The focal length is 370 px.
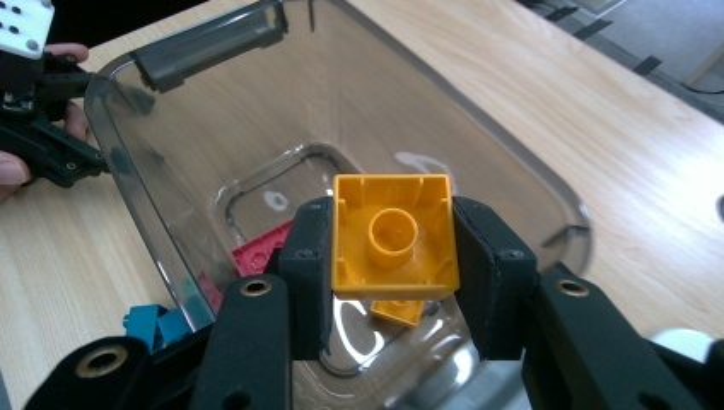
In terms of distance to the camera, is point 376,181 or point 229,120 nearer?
point 376,181

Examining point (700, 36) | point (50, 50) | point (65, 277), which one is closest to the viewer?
point (65, 277)

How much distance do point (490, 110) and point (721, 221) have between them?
20.9 centimetres

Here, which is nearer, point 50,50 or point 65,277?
point 65,277

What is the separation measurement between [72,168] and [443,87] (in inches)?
10.21

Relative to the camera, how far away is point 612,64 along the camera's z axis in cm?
39.9

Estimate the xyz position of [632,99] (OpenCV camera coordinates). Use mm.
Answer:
(275, -106, 373)

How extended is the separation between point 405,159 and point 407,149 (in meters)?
0.01

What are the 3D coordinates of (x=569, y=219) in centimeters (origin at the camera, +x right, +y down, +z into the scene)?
(8.9, 0.6, 15.8)

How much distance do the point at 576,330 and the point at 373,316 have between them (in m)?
0.21

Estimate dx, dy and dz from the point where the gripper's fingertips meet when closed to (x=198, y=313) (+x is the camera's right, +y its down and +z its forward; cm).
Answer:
(-6.3, 3.0, 1.2)

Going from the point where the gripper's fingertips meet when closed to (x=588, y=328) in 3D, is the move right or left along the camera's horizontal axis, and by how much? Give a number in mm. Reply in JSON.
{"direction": "right", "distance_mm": 26}

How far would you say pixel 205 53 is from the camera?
0.23 m

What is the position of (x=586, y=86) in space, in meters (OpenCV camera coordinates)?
(0.234, -0.123, 0.382)

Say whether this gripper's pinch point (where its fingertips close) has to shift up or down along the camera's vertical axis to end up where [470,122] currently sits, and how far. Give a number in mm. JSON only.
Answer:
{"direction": "up", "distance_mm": 49}

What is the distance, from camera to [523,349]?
0.247 feet

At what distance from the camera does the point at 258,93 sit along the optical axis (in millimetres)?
284

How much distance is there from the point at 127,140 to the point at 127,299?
0.14 m

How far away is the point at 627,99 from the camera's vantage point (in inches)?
14.69

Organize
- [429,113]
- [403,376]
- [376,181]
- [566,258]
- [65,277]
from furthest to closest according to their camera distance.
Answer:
[65,277]
[403,376]
[429,113]
[566,258]
[376,181]

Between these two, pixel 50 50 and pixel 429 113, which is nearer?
pixel 429 113

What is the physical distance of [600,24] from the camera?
1.47 metres

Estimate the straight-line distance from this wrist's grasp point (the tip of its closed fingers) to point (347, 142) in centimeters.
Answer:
22.4

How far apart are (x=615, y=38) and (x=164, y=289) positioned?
69.67 inches

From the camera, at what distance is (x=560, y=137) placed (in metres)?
0.35

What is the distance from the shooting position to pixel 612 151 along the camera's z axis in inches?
13.40

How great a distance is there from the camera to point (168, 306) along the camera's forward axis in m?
0.27
